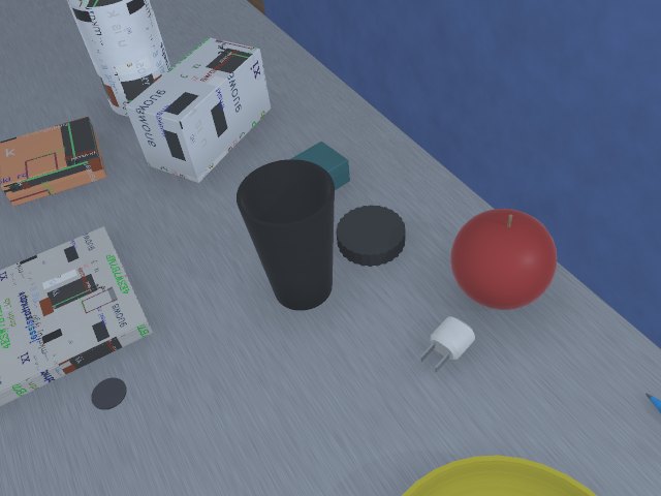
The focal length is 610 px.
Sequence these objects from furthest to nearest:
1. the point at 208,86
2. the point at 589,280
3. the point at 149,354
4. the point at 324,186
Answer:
the point at 589,280
the point at 208,86
the point at 149,354
the point at 324,186

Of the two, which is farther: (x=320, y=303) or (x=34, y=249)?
(x=34, y=249)

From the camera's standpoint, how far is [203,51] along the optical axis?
614 millimetres

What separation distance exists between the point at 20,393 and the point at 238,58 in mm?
355

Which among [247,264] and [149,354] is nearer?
[149,354]

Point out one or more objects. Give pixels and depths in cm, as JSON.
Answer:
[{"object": "cap", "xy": [371, 236], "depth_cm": 50.6}, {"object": "box", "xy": [50, 161], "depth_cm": 58.8}, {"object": "charger", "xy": [449, 340], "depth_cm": 42.7}]

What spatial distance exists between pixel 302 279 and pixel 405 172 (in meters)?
0.186

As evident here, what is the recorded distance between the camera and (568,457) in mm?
385

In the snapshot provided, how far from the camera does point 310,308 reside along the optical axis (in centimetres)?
47.7

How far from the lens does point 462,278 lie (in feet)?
1.440

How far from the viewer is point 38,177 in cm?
57.8

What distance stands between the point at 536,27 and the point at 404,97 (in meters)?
0.350

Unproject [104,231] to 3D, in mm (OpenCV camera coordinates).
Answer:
(-197, -14, 536)

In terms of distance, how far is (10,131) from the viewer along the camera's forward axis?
67.4 cm

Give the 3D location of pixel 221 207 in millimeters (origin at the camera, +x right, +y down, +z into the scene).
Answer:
(-100, -37, 565)

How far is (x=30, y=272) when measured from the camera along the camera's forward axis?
51.1 cm

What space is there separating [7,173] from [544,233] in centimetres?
48.4

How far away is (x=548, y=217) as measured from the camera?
0.846 m
